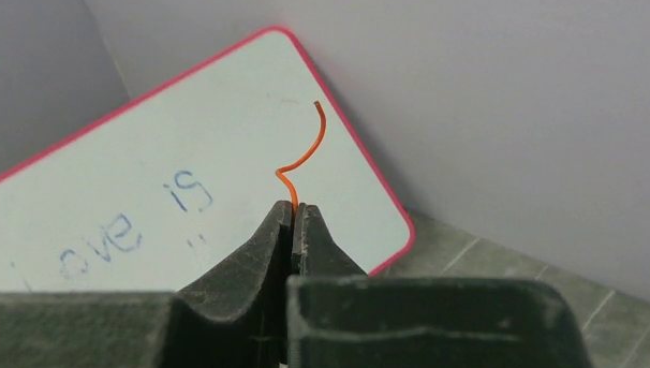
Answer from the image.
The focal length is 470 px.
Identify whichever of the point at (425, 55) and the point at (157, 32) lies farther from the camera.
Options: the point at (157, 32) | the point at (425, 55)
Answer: the point at (157, 32)
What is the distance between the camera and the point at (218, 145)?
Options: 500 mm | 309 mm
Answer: 500 mm
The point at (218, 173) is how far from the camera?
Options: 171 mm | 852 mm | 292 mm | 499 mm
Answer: 499 mm
